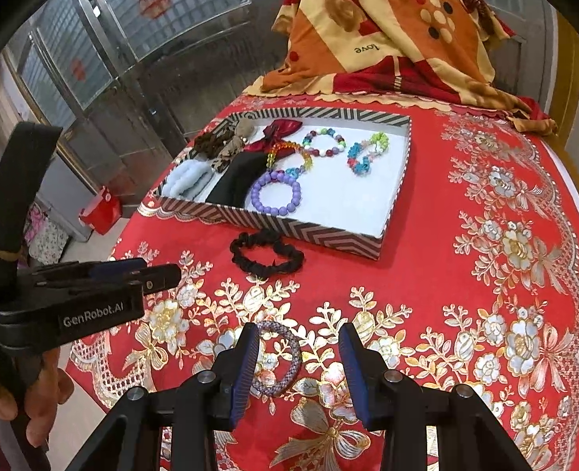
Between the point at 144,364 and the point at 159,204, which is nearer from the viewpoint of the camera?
the point at 144,364

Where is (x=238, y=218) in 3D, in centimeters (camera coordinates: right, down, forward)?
(-5.6, -1.9, 26.5)

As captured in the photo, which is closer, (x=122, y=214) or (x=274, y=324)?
(x=274, y=324)

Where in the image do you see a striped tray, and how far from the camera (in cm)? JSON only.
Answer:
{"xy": [293, 229], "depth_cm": 23.3}

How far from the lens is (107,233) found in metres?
1.951

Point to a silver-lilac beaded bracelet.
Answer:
(283, 359)

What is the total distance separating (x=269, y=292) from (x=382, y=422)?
0.581 ft

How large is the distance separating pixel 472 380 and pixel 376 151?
0.932 ft

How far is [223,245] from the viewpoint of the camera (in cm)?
27.6

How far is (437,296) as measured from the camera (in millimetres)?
181

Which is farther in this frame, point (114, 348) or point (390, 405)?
point (114, 348)

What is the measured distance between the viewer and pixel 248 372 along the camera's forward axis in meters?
0.084

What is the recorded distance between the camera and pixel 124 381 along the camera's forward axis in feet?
0.658

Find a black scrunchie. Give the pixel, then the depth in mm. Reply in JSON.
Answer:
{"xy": [267, 252], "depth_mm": 252}

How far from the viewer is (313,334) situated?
19.2 centimetres

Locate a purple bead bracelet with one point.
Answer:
(277, 195)

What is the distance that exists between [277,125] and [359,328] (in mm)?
332

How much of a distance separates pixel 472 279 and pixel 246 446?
9.91 inches

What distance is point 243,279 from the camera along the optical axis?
0.789 feet

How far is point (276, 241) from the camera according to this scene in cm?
24.6

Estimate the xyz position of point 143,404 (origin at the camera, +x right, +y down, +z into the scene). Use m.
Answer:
(-0.046, 0.050, 0.052)
